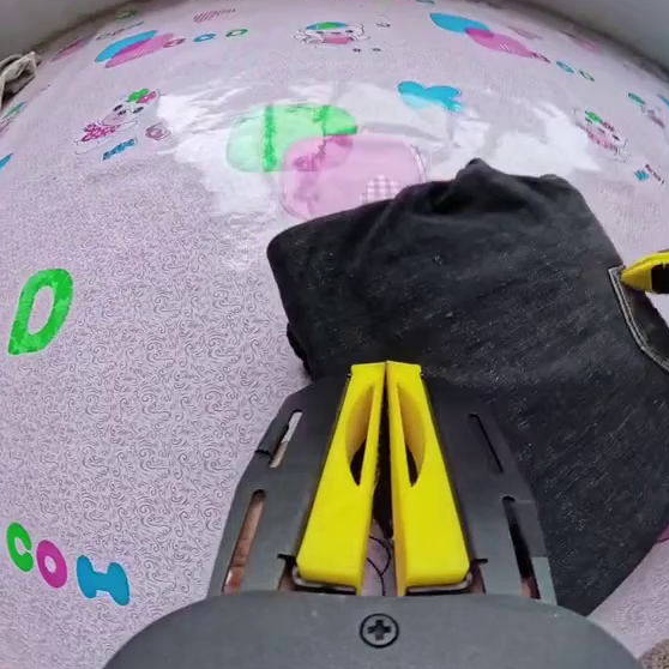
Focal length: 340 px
the point at (70,447) depth from viewpoint: 17.1 centimeters
range the point at (506,552) to the point at (336,116): 33.9 centimeters
range to the point at (276,385): 18.7 centimeters
camera depth of the point at (228,403): 18.3 centimeters
the point at (336,116) distance from viewpoint: 28.3 centimeters
estimated depth of the point at (98,408): 18.1 centimeters
the point at (211,94) distance from viewpoint: 30.7 centimeters
the point at (506,552) observed depth: 5.5 centimeters
